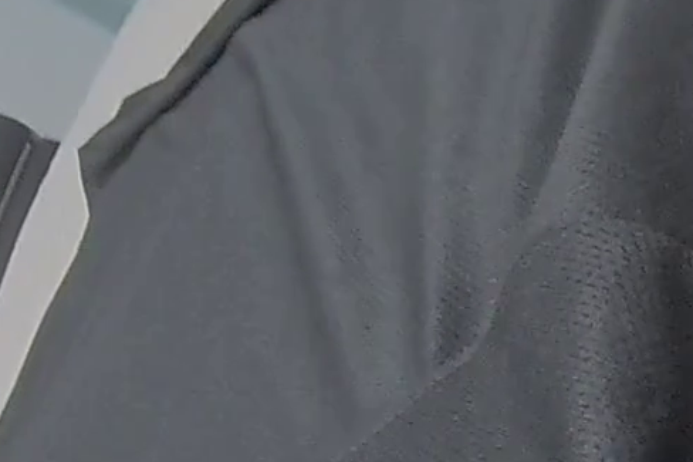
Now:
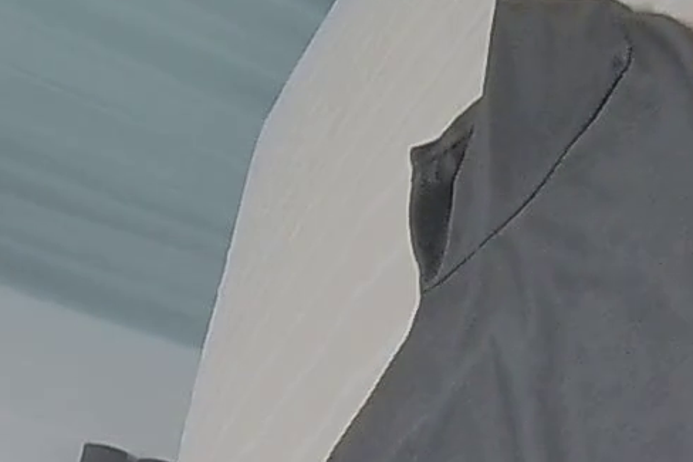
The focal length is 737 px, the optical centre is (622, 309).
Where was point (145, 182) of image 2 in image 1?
out of view
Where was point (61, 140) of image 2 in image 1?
out of view
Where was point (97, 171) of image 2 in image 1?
out of view
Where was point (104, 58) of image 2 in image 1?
out of view
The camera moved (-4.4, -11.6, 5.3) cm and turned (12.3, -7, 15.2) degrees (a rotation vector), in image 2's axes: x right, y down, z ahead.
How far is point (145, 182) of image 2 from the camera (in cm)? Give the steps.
In image 1: out of view, so can't triangulate
Estimated depth: about 191.2 cm
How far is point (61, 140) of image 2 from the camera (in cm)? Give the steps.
In image 1: out of view, so can't triangulate
Estimated depth: about 174.3 cm
